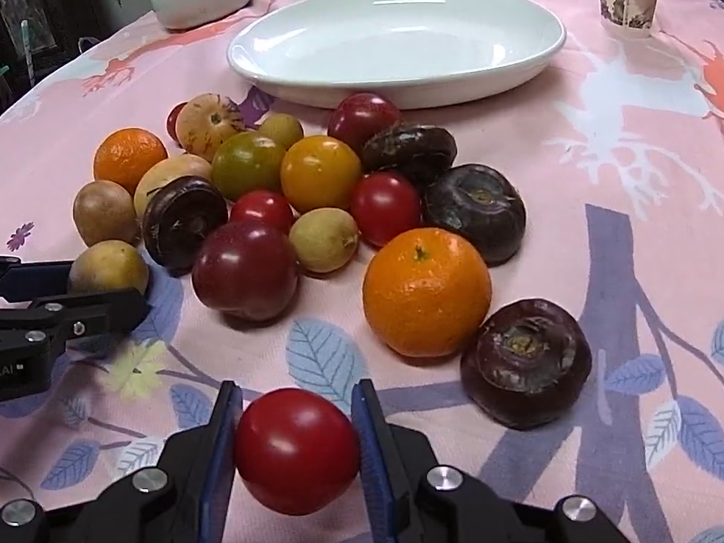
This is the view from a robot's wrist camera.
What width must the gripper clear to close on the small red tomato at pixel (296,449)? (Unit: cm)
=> 2.9 centimeters.
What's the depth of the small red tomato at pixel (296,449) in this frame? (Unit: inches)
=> 3.7 inches.
